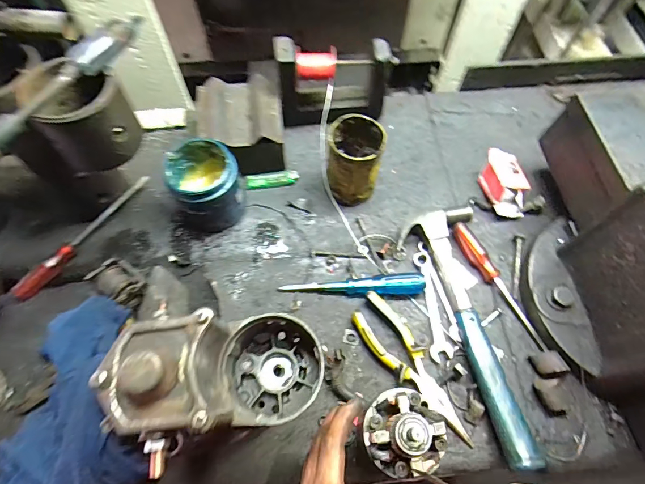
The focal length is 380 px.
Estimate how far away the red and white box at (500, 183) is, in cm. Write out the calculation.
Edge pixels: (488, 150), (523, 216)
Physical size across the line of sight ≈ 11.2 cm
Apparent size = sqrt((523 - 488)^2 + (216 - 150)^2) = 75 px
Distance from the camera = focal length * physical size / apparent size = 380 * 11.2 / 75 = 56.7 cm
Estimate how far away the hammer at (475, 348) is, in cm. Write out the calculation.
Edge pixels: (438, 209), (516, 470)
Physical size across the line of sight ≈ 34.3 cm
Apparent size = sqrt((516 - 438)^2 + (470 - 209)^2) = 272 px
Distance from the camera = focal length * physical size / apparent size = 380 * 34.3 / 272 = 47.9 cm
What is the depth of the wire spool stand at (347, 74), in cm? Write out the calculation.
Edge pixels: (274, 57), (394, 58)
Physical size across the line of sight ≈ 18.6 cm
Apparent size = sqrt((394 - 274)^2 + (58 - 57)^2) = 120 px
Distance from the camera = focal length * physical size / apparent size = 380 * 18.6 / 120 = 58.9 cm
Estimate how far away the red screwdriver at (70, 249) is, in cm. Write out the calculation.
Edge pixels: (3, 302), (148, 180)
Physical size across the line of sight ≈ 27.1 cm
Apparent size = sqrt((148 - 3)^2 + (302 - 180)^2) = 189 px
Distance from the camera = focal length * physical size / apparent size = 380 * 27.1 / 189 = 54.5 cm
